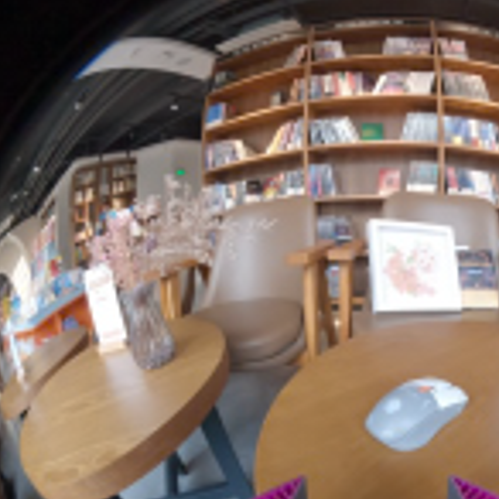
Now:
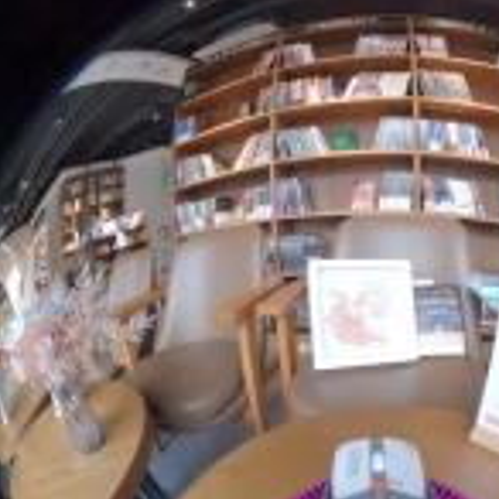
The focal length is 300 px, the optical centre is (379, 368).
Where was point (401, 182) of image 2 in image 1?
[426, 171]
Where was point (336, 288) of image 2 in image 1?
[392, 245]
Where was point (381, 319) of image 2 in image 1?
[430, 274]
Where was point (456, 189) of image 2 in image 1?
[476, 179]
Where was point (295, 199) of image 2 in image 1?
[326, 183]
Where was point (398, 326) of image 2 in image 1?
[444, 280]
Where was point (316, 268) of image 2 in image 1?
[375, 226]
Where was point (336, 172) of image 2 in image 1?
[364, 160]
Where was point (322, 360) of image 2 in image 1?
[383, 303]
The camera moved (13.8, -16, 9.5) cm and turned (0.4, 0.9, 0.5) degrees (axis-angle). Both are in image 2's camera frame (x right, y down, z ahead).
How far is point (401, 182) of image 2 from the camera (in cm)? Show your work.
In image 1: (426, 171)
Lens distortion: too large to triangulate
Estimated depth: about 148.3 cm
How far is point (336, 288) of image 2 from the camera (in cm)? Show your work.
In image 1: (392, 245)
Lens distortion: too large to triangulate
Estimated depth: about 77.4 cm
